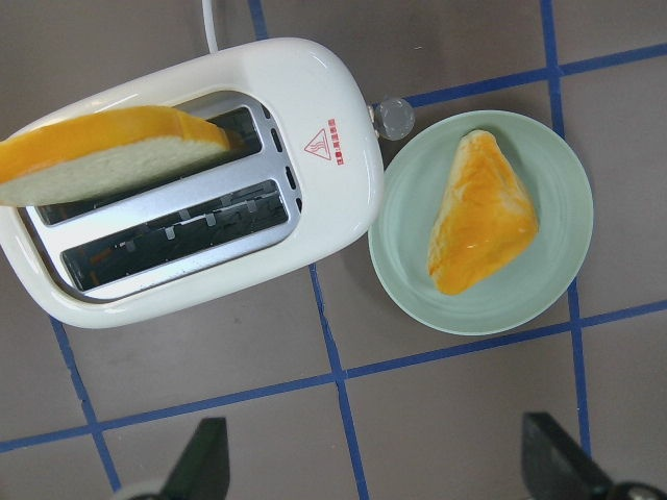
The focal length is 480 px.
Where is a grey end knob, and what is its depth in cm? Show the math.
Location: (396, 117)
Edges: (388, 99), (401, 138)
Size in the image = sqrt((401 - 388)^2 + (138 - 99)^2) = 41 px
Real size: about 2.4 cm
Distance from the camera = focal length * real size / size in the image = 480 * 2.4 / 41 = 28.1 cm
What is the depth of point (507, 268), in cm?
44.8
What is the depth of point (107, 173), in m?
0.230
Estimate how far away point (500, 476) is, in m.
0.506
